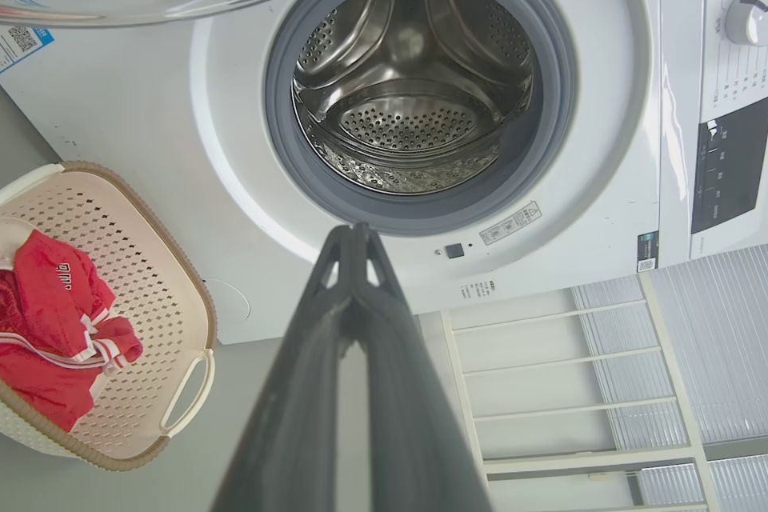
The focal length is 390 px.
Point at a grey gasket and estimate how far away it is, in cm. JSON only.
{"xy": [280, 95], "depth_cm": 45.7}
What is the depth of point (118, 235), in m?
0.510
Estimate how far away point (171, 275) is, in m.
0.541
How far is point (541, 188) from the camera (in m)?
0.486
